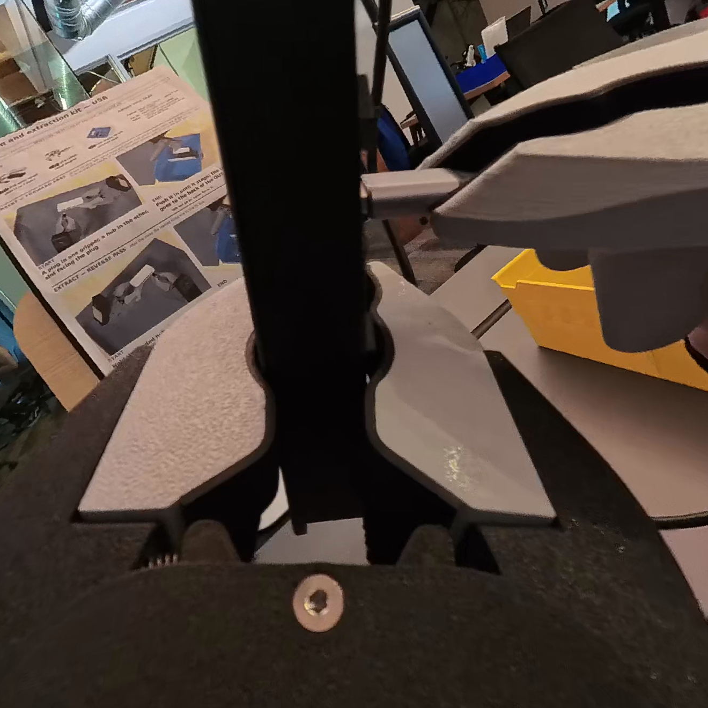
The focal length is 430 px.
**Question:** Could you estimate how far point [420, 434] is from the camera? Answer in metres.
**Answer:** In camera coordinates, point [420, 434] has a depth of 0.078 metres.

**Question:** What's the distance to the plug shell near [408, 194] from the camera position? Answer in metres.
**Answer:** The range from the camera to the plug shell near [408, 194] is 0.094 metres.

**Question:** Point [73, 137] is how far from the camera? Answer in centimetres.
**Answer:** Along the camera's viewing axis, point [73, 137] is 46.7 centimetres out.

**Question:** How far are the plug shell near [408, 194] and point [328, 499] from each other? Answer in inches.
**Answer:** The distance separating the plug shell near [408, 194] and point [328, 499] is roughly 2.9 inches.

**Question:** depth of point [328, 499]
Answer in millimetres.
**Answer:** In camera coordinates, point [328, 499] has a depth of 106 millimetres.

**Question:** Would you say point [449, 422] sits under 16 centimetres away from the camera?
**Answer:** Yes

